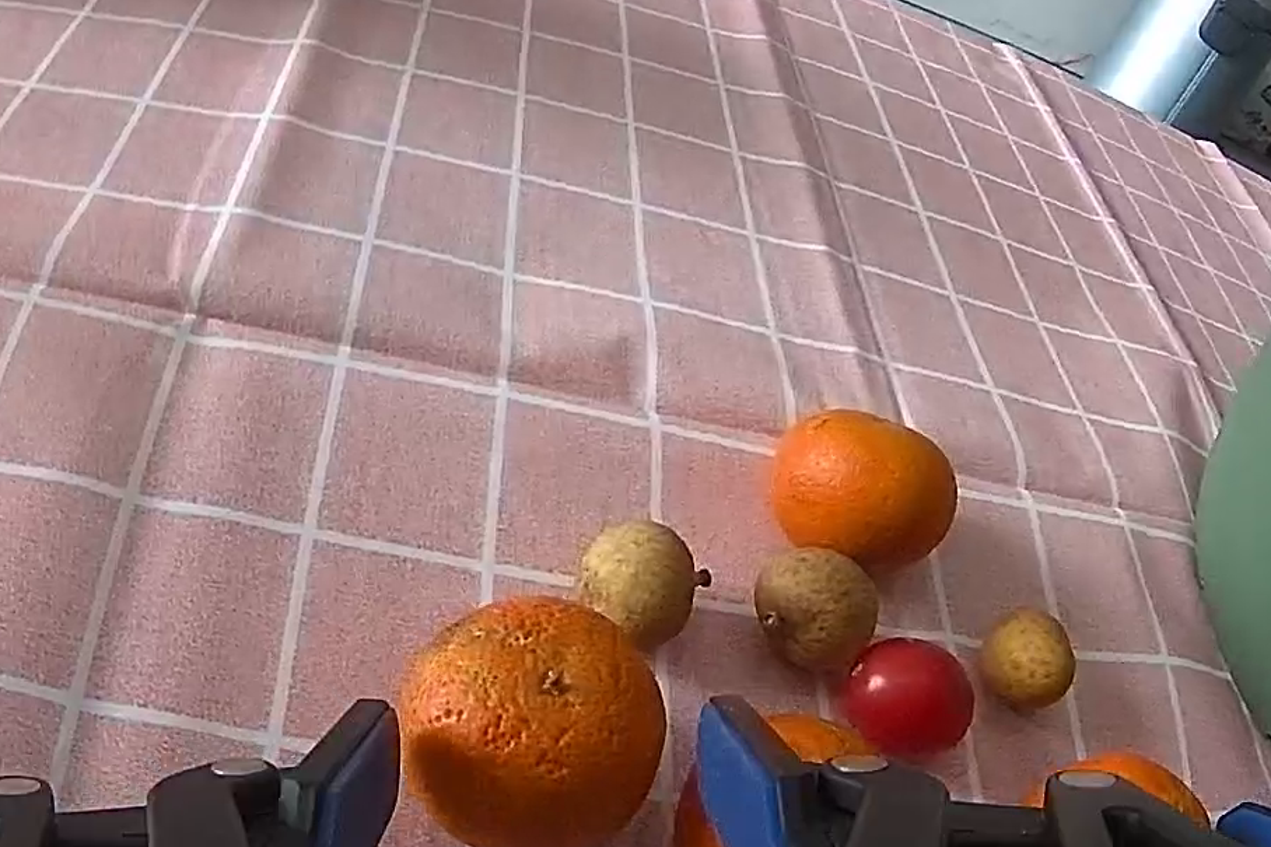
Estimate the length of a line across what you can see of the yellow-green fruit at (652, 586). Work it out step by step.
True size ≈ 2.4 cm
Edge pixels: (592, 542), (689, 614)
Apparent size = √((689 − 592)² + (614 − 542)²) = 121 px
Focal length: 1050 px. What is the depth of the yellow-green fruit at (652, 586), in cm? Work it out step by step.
Distance = focal length × true size ÷ apparent size = 1050 × 2.4 ÷ 121 = 20.8 cm
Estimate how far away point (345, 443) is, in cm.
22.6
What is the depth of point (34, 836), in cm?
8.2
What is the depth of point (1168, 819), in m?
0.083
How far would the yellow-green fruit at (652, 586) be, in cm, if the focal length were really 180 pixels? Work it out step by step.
Distance = focal length × true size ÷ apparent size = 180 × 2.4 ÷ 121 = 3.6 cm
